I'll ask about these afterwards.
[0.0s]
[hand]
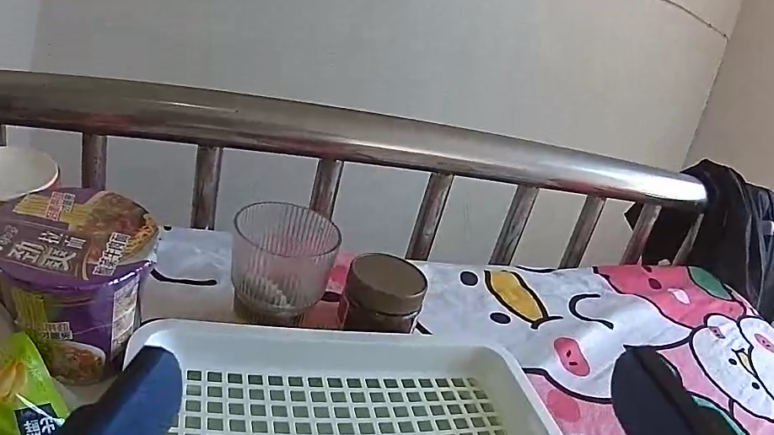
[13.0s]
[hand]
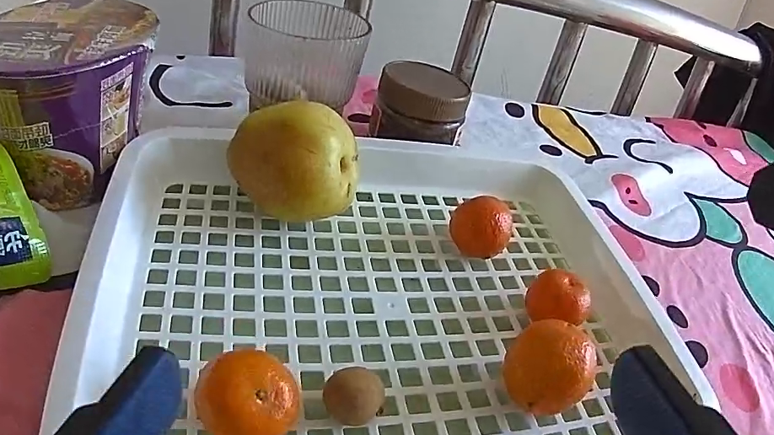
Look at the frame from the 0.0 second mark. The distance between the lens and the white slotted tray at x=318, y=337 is 39.7 centimetres.
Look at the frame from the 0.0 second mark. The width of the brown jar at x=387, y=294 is 6.8 centimetres.
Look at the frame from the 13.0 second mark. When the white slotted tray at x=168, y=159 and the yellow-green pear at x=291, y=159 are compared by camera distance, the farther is the white slotted tray.
